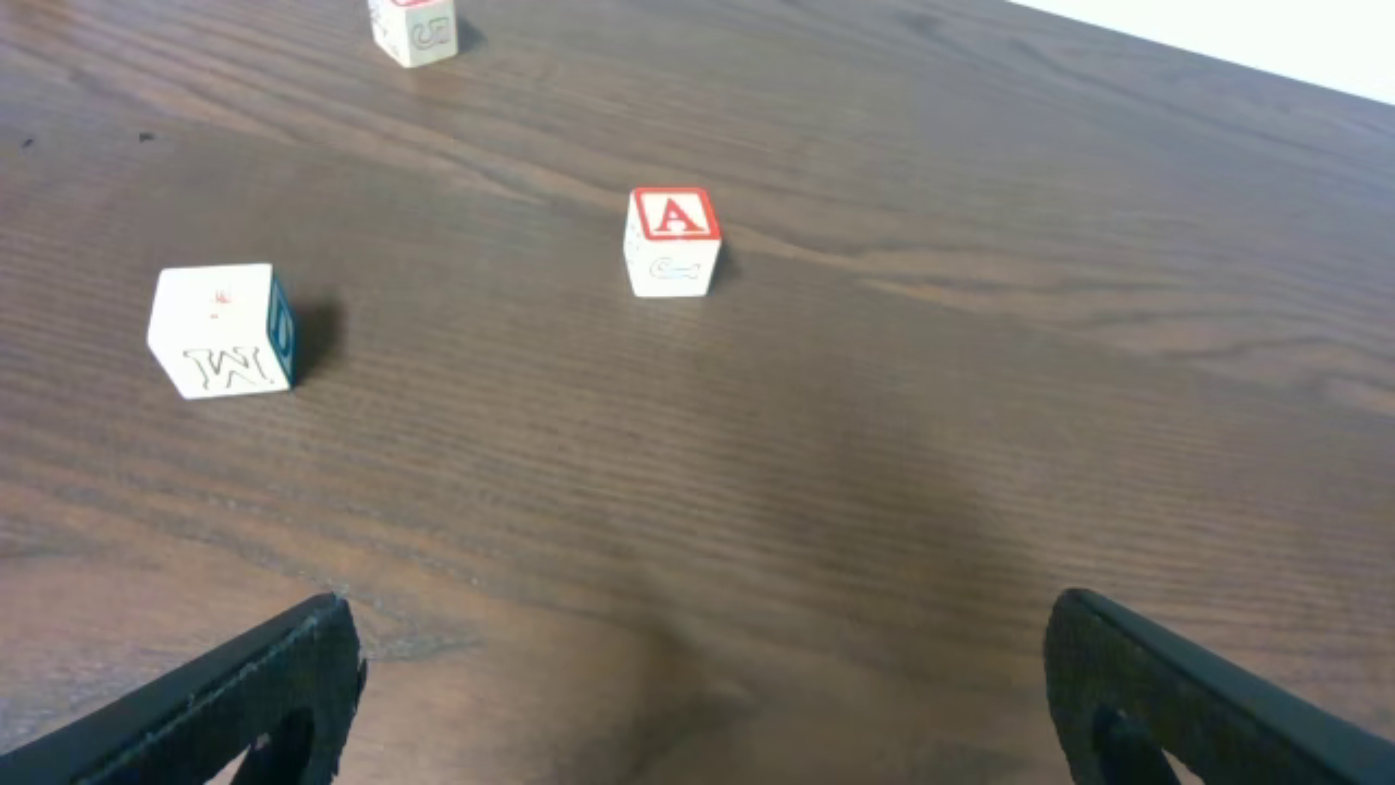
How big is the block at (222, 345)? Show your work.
True size ~ 3.9 cm
Endpoints: (217, 268), (226, 396)
Size in the image = sqrt((226 - 217)**2 + (396 - 268)**2) = 128 px
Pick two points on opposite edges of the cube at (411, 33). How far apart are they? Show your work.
True size ~ 3.9 cm
Endpoints: (373, 33), (456, 33)
Size in the image = 456 - 373 = 83 px
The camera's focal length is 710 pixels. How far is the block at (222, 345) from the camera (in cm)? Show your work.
Distance from the camera = focal length * true size / size in the image = 710 * 3.9 / 128 = 21.6 cm
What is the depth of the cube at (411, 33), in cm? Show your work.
Distance from the camera = focal length * true size / size in the image = 710 * 3.9 / 83 = 33.4 cm
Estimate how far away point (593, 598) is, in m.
0.20
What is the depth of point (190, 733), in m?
0.07
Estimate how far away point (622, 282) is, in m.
0.28
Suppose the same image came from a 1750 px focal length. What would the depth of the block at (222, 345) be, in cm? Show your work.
Distance from the camera = focal length * true size / size in the image = 1750 * 3.9 / 128 = 53.3 cm
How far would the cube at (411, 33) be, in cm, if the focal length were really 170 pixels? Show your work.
Distance from the camera = focal length * true size / size in the image = 170 * 3.9 / 83 = 8.0 cm
